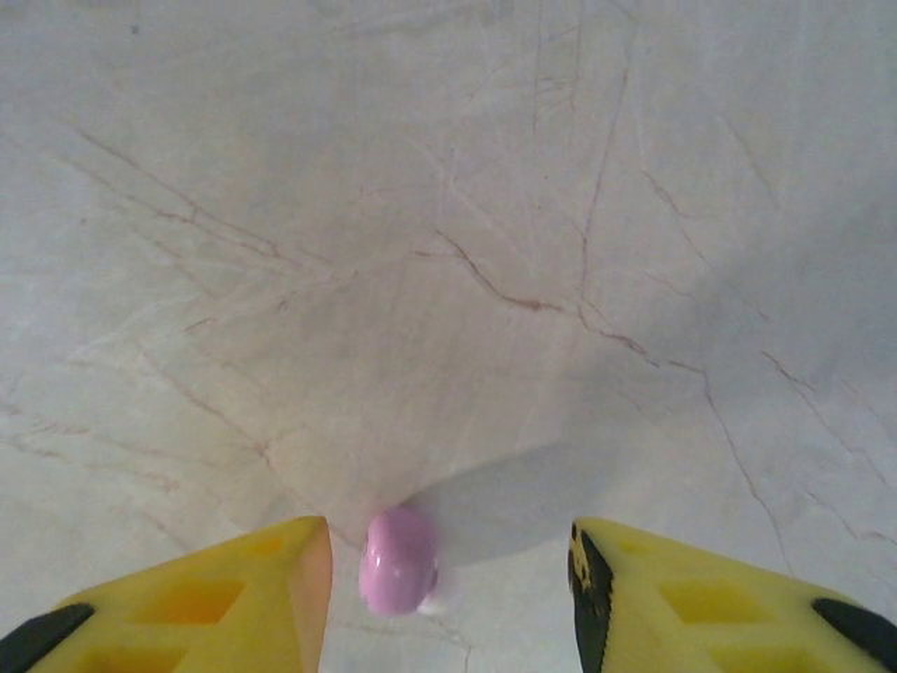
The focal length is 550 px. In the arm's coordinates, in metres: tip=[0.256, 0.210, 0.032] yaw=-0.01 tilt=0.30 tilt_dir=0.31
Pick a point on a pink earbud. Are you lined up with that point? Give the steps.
Pink earbud: at (398, 561)
Spot straight below the gripper: (421, 476)
Error right in the image ≈ -0.007 m
Error up in the image ≈ -0.012 m
Image right, in the arm's axes = (cos(yaw), sin(yaw)) = (cos(-0.01), sin(-0.01)) = (1.000, -0.010)
Image up, in the arm's axes = (-sin(yaw), cos(yaw)) = (0.010, 1.000)
Move = error right × image right + error up × image up = -0.007 × (1.000, -0.010) + (-0.012) × (0.010, 1.000) = (-0.007, -0.012) m
Goal = tip + move = (0.256, 0.210) + (-0.007, -0.012) = (0.249, 0.198) m
Length of the move = √((-0.007)² + (-0.012)²) = 0.014 m
Lined up (within 0.02 m)? 0.014 < 0.02, so yes
